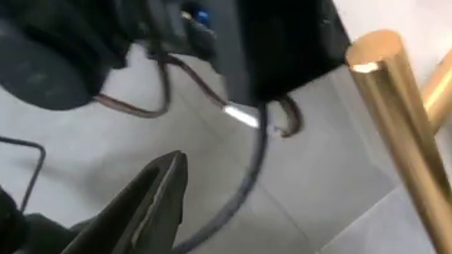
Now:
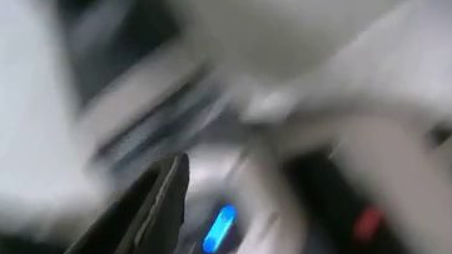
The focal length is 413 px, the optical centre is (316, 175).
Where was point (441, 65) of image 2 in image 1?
out of view
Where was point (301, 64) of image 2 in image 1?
out of view
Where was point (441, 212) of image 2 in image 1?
out of view
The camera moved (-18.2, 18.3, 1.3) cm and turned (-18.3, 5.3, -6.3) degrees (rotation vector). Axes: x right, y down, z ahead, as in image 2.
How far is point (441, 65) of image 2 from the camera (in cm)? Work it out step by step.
Same point in image 1: out of view, so can't triangulate
Depth ~ 81.9 cm
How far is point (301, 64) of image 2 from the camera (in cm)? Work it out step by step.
Same point in image 1: out of view, so can't triangulate
Depth ~ 88.9 cm
